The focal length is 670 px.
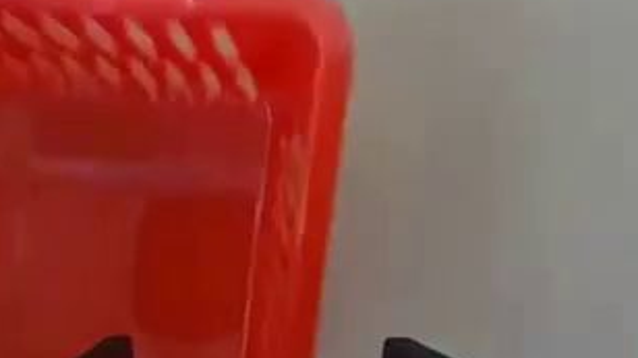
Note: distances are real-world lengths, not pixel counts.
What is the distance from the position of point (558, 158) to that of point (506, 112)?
1.4cm

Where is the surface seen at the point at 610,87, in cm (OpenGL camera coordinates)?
(5.8, 1.8, -15.1)

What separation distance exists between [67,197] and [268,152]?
0.149ft

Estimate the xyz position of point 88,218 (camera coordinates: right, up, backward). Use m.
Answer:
(-0.051, -0.008, -0.142)

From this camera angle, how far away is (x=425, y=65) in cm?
15.1

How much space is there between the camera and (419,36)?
0.494 feet

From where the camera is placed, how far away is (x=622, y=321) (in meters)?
0.154

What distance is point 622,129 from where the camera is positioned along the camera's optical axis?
15.1cm

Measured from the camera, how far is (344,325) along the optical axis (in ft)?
0.509

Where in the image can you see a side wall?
(295, 263)

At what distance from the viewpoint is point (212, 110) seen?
0.455ft

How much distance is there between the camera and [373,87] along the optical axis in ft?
0.498

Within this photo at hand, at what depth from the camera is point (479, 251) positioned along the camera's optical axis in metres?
0.153

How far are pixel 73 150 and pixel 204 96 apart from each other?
0.031 metres
